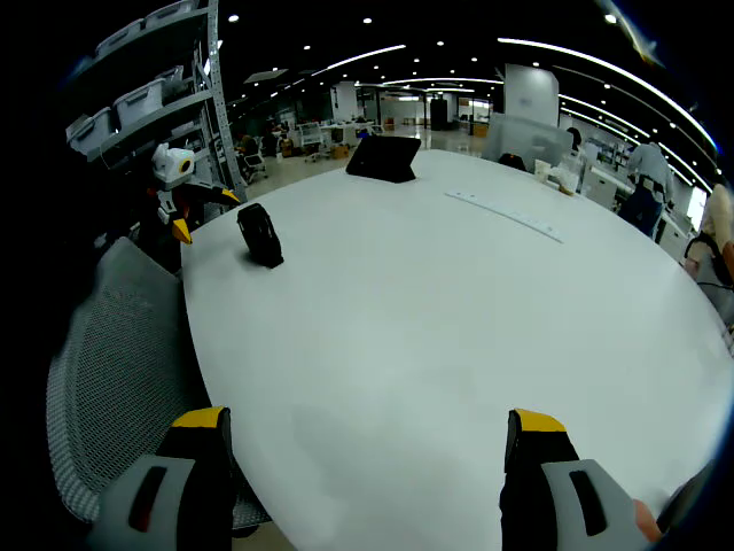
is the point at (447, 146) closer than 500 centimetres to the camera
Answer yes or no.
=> Yes
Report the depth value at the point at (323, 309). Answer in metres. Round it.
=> About 0.28 metres.
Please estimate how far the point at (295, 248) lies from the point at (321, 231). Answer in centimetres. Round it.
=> Just about 6 centimetres.
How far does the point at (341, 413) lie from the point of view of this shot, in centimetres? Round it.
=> The point at (341, 413) sits about 19 centimetres away.
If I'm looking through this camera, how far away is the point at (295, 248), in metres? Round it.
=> About 0.39 metres from the camera.
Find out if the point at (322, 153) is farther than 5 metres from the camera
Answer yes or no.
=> No
